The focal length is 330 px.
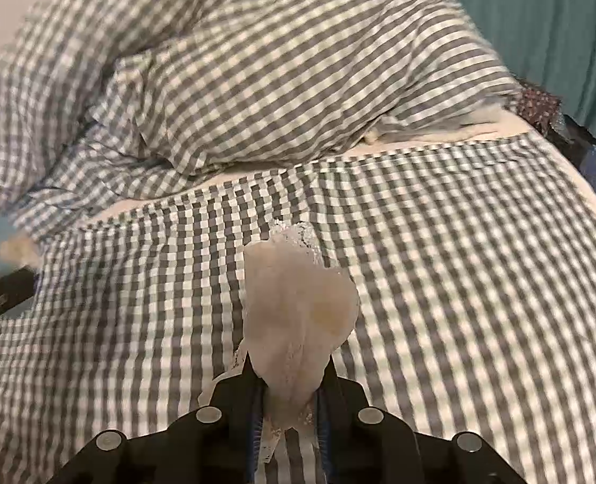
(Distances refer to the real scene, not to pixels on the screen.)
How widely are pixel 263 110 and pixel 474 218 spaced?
0.24 meters

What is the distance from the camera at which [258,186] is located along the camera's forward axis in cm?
35.5

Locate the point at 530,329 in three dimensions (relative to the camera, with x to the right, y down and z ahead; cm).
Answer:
(19.4, 6.7, 21.3)

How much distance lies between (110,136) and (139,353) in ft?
0.87

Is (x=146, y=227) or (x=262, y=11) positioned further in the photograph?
(x=146, y=227)

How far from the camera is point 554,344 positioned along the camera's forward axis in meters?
0.20

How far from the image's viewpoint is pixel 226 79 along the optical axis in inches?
11.44

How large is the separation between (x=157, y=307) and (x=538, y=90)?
6.156 feet

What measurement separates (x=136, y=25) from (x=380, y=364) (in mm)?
395

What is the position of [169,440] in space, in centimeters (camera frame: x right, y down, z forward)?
(-3.0, 4.5, 6.1)

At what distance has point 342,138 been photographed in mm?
363

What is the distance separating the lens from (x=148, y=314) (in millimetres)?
281

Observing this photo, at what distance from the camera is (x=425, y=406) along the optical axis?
7.78 inches

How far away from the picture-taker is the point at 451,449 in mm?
59

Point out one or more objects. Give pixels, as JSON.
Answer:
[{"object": "crumpled translucent wrapper", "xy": [299, 314]}]

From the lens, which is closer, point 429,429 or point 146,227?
point 429,429

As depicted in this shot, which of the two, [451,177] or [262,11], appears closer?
[262,11]

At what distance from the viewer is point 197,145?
0.33 m
